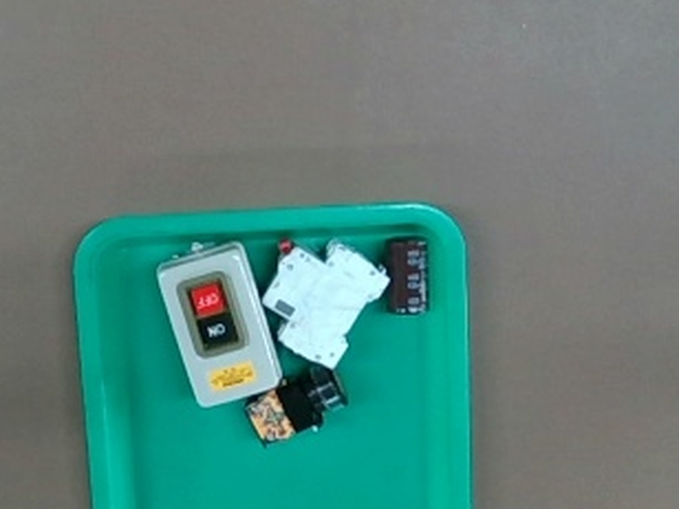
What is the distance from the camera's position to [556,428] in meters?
0.639

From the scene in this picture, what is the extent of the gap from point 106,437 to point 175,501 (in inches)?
3.09

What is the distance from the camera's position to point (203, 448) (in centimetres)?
61.3

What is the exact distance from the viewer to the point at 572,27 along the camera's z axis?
590 millimetres

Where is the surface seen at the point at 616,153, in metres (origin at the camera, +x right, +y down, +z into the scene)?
(0.193, -0.072, 0.608)

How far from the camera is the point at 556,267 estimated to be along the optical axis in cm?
61.8

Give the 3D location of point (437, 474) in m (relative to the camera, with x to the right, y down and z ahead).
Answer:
(0.070, 0.159, 0.626)

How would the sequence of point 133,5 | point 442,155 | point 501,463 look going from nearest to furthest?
point 133,5 → point 442,155 → point 501,463

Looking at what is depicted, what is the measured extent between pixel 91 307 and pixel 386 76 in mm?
254

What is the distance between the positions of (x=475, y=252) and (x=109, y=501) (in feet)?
1.009

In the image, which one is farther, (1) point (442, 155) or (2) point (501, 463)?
(2) point (501, 463)

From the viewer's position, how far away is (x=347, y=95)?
1.913ft

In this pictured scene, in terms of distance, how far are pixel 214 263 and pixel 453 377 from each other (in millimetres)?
184

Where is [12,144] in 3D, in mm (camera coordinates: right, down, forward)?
(-223, -75, 566)

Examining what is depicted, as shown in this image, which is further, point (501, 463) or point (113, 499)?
point (501, 463)

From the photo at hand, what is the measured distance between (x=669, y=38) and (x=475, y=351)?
10.10 inches

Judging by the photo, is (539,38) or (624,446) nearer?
(539,38)

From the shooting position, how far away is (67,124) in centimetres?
56.8

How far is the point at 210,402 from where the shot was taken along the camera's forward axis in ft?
1.830

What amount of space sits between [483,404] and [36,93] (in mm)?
384

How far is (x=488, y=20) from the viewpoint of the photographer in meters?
0.584

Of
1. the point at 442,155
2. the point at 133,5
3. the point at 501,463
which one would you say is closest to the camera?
the point at 133,5

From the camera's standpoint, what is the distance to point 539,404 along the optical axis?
63.5cm
